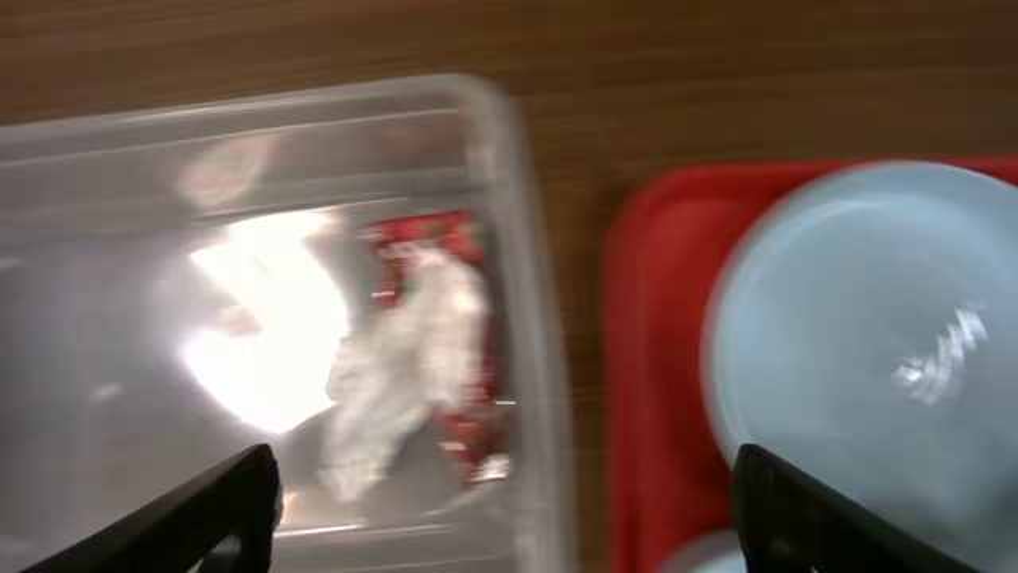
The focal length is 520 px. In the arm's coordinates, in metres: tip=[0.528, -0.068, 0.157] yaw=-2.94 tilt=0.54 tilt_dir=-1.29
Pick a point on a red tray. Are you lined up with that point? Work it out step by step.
Red tray: at (684, 223)
Where the gripper would land: (522, 384)
Gap right in the picture ≈ 0.080 m
Gap up in the picture ≈ 0.080 m
Picture right, in the arm's axes = (cos(yaw), sin(yaw)) = (cos(-2.94), sin(-2.94)) = (-0.980, -0.200)
Picture up, in the arm's axes = (-sin(yaw), cos(yaw)) = (0.200, -0.980)
Move = gap right · picture right + gap up · picture up = 0.080 · (-0.980, -0.200) + 0.080 · (0.200, -0.980) = (-0.062, -0.094) m
Goal = tip + move = (0.528, -0.068) + (-0.062, -0.094) = (0.466, -0.162) m
Length of the move = √((-0.062)² + (-0.094)²) = 0.113 m
Lined up (within 0.02 m)? 0.113 ≥ 0.02, so no
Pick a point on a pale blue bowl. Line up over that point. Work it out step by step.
Pale blue bowl: at (861, 347)
Where the gripper would land: (522, 384)
Gap right in the picture ≈ 0.164 m
Gap up in the picture ≈ 0.020 m
Picture right, in the arm's axes = (cos(yaw), sin(yaw)) = (cos(-2.94), sin(-2.94)) = (-0.980, -0.200)
Picture up, in the arm's axes = (-sin(yaw), cos(yaw)) = (0.200, -0.980)
Move = gap right · picture right + gap up · picture up = 0.164 · (-0.980, -0.200) + 0.020 · (0.200, -0.980) = (-0.157, -0.052) m
Goal = tip + move = (0.528, -0.068) + (-0.157, -0.052) = (0.371, -0.120) m
Length of the move = √((-0.157)² + (-0.052)²) = 0.165 m
Lined up before the move (within 0.02 m)? 0.165 ≥ 0.02, so no
